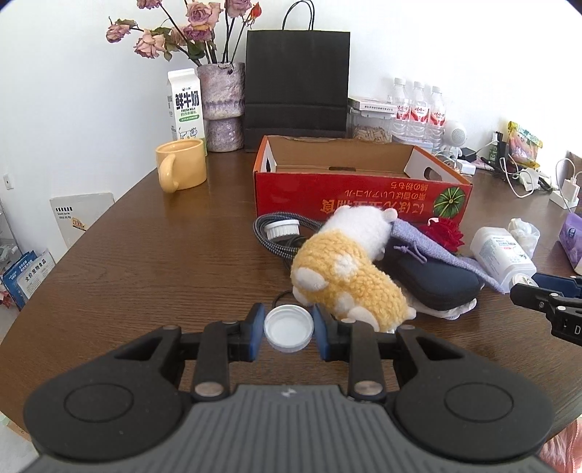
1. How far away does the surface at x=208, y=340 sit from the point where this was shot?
3.3 in or so.
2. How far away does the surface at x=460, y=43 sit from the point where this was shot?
21.2 in or so.
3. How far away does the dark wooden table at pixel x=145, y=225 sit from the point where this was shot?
14.3 in or so.
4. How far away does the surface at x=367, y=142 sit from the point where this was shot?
20.5 in or so.
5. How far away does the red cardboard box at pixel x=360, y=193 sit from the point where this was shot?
13.6 in or so.
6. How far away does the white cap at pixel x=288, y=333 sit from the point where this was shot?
4.5 in or so.
